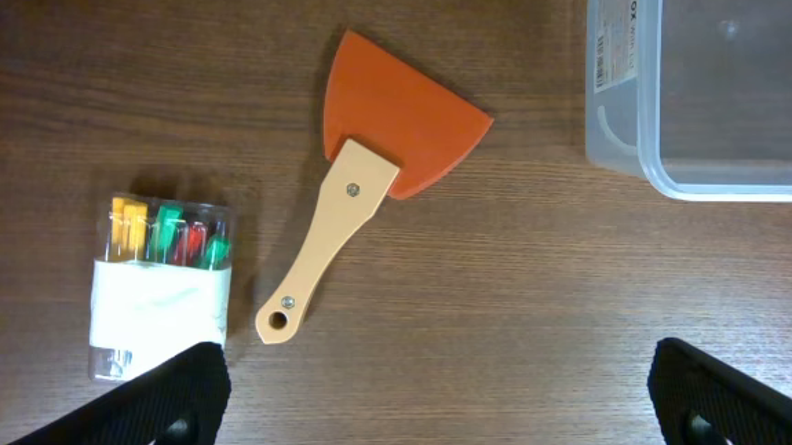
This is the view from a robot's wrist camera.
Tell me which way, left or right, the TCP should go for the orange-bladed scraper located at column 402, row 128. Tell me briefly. Should be left.
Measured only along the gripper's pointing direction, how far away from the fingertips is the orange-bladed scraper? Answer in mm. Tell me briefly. Around 179 millimetres forward.
